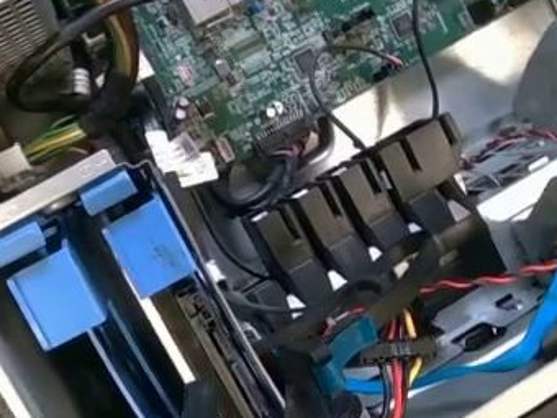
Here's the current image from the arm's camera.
the surface at (66, 143) distance from the surface at (58, 72) ... 7 centimetres
depth at the surface at (490, 240) ... 29 centimetres
direct distance the surface at (402, 264)–the surface at (511, 263) ... 5 centimetres
straight-line distance the surface at (51, 248) to the surface at (490, 240) ... 19 centimetres
farther object (the surface at (51, 248) | the surface at (66, 143)) ... the surface at (66, 143)
